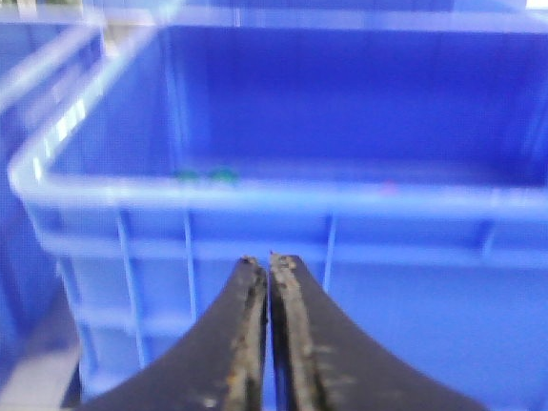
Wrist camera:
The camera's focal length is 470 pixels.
**Kindly provide the distance between the point at (66, 30) and the point at (290, 309). I need it in millimetres.**
455 millimeters.

**Kindly provide the distance between the point at (314, 52) and the point at (351, 10). I need it in millimetres.**
348 millimeters.

**Kindly provide the distance between the point at (321, 166) and the point at (69, 297). I need it in millimetres.**
349 millimeters.

**I'd like the distance from the camera to the point at (69, 297). I need it in millimetres.**
240 millimeters.

**From where the camera stands, is the point at (66, 30) or the point at (418, 136) closer?**
The point at (66, 30).

**depth from camera for the point at (314, 52)
I need it in millimetres.**
466 millimeters.

**Judge whether the point at (290, 309) lies more than 40 millimeters away from the camera. Write 1 for yes and 0 for no.**
1

